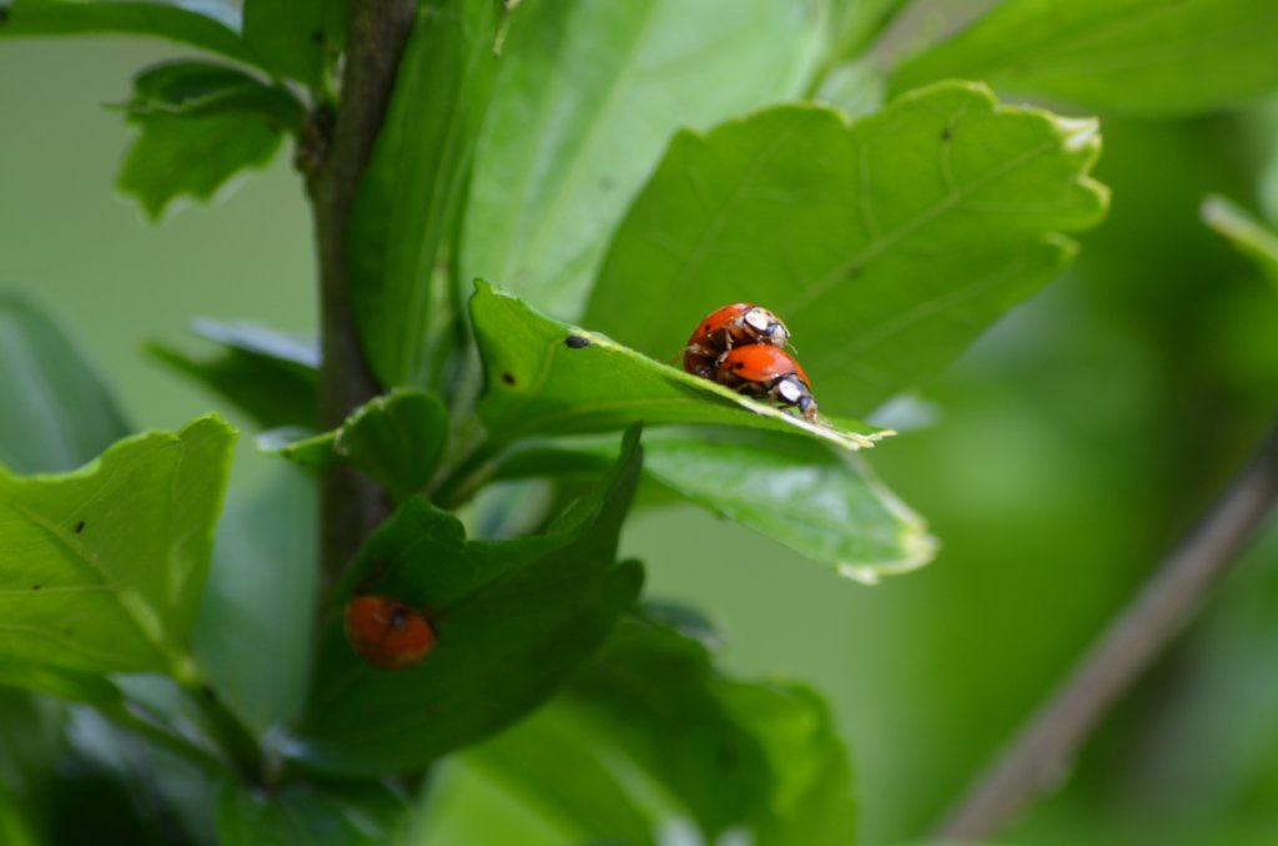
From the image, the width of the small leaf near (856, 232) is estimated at 1.9 centimeters.
